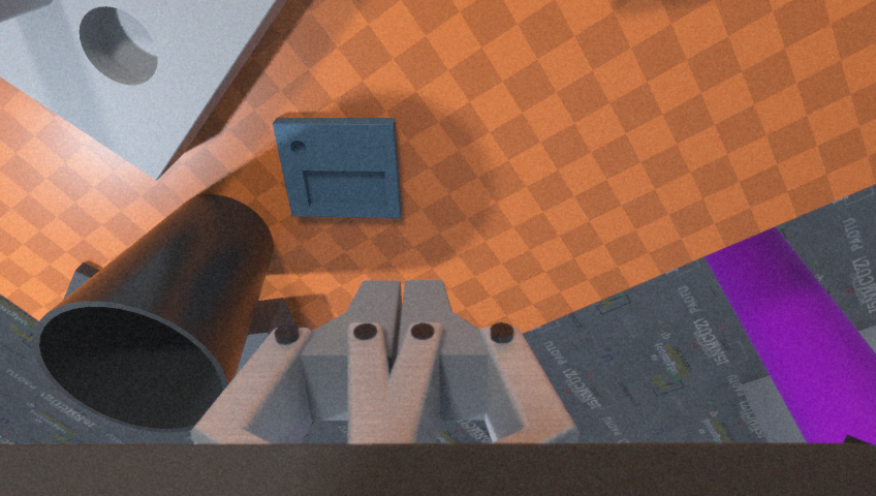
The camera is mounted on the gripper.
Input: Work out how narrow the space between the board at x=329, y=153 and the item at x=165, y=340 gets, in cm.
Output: 2.2
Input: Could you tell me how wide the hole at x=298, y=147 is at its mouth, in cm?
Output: 0.8
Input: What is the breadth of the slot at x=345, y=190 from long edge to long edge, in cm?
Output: 2.4
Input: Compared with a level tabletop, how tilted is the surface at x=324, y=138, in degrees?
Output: 0
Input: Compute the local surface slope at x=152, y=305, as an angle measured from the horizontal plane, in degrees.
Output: 83
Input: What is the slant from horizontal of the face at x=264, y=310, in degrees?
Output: 90
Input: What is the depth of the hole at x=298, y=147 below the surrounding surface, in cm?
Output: 0.6
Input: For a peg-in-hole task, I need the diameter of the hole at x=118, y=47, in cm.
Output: 3.4
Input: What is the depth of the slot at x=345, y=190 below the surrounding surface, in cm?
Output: 0.6
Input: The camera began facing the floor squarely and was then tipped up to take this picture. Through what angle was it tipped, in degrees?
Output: 36
